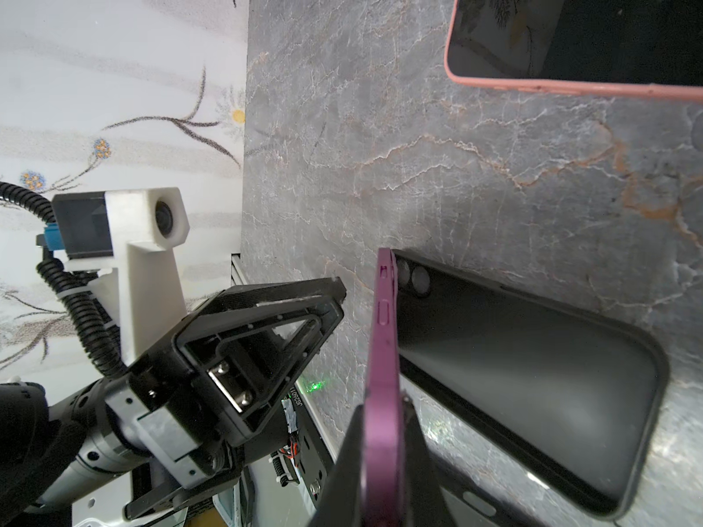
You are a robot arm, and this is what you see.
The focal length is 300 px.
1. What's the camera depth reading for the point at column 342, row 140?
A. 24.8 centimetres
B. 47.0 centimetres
A.
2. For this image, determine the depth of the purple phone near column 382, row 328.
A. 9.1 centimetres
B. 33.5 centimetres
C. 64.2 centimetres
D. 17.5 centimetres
A.
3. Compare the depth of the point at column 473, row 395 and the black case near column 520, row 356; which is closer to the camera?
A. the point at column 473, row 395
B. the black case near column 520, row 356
B.
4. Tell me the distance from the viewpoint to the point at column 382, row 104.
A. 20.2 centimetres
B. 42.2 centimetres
A.
